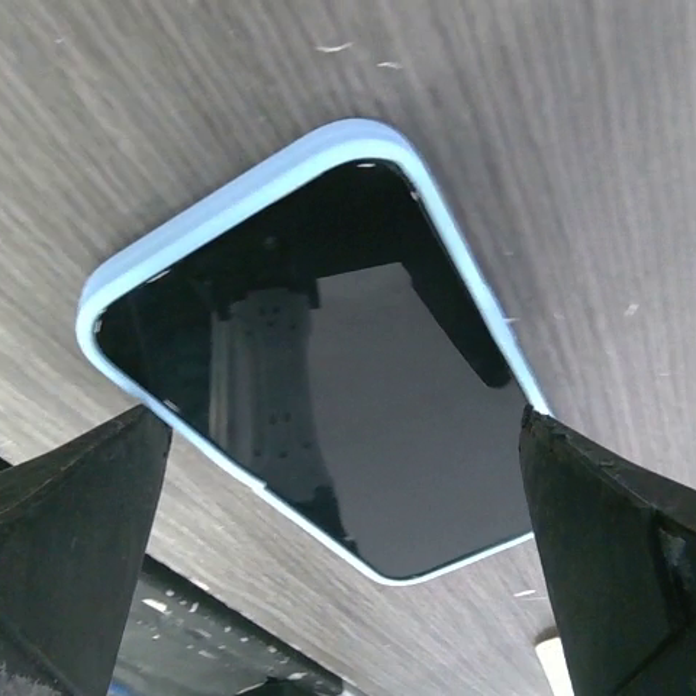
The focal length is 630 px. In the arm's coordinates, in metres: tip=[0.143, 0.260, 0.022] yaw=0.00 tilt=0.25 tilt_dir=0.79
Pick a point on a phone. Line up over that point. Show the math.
Phone: pixel (296, 319)
Going straight down, the gripper lands at: (337, 408)
Error right in the picture ≈ -0.008 m
Error up in the picture ≈ 0.028 m
Picture right, in the arm's axes = (cos(yaw), sin(yaw)) = (cos(0.00), sin(0.00)) = (1.000, 0.000)
Picture up, in the arm's axes = (-sin(yaw), cos(yaw)) = (0.000, 1.000)
Move = error right · picture right + error up · picture up = -0.008 · (1.000, 0.000) + 0.028 · (0.000, 1.000) = (-0.008, 0.028) m
Goal = tip + move = (0.143, 0.260) + (-0.008, 0.028) = (0.135, 0.288) m
Distance to move = √((-0.008)² + 0.028²) = 0.029 m
Lined up before moving (within 0.02 m)? 0.029 ≥ 0.02, so no
